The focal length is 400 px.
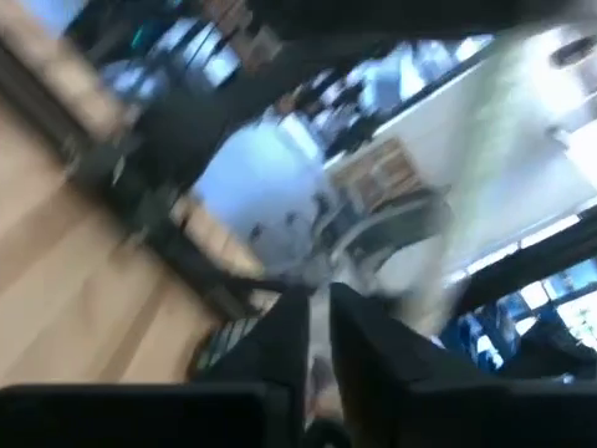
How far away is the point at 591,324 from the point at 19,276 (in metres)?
5.350

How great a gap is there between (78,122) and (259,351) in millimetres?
533

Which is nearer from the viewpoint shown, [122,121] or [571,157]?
[122,121]

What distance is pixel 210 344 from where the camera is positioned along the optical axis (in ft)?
1.607

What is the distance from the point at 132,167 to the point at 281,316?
445 mm

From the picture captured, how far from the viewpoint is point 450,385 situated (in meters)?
0.057

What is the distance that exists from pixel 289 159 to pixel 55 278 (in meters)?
3.595

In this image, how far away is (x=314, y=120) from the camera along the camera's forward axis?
7.975 ft

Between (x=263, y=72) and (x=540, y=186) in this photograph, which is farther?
(x=540, y=186)

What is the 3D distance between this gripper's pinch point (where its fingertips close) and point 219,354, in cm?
39.4

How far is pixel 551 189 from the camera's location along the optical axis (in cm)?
383.6

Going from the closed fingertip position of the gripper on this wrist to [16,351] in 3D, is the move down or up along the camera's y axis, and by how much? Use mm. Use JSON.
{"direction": "down", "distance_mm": 83}

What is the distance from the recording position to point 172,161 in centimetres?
45.3

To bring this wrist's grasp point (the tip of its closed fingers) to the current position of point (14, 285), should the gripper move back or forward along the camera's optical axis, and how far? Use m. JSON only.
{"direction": "forward", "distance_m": 0.231}

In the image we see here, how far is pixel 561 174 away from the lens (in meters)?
3.799

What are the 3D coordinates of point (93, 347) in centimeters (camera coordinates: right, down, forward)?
(-19.5, 11.8, 37.5)

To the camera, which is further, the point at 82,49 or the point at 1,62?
the point at 82,49

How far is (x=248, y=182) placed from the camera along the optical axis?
119.78 inches

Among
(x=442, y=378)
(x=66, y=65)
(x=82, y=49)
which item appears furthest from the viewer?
(x=82, y=49)

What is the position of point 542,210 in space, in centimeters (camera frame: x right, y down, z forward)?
(231.3, -12.3, 387.4)

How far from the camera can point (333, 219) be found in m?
2.474

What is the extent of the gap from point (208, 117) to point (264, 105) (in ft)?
0.218

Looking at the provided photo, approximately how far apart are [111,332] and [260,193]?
274.9 cm

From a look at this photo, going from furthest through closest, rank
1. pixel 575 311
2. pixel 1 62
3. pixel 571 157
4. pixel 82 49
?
pixel 575 311
pixel 571 157
pixel 82 49
pixel 1 62

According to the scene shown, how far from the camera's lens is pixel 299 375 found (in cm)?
6.2

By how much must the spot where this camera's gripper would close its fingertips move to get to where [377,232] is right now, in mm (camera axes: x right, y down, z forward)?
(464, 29, 2325)

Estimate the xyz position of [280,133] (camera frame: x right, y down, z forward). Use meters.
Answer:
(-0.169, -0.828, 3.717)
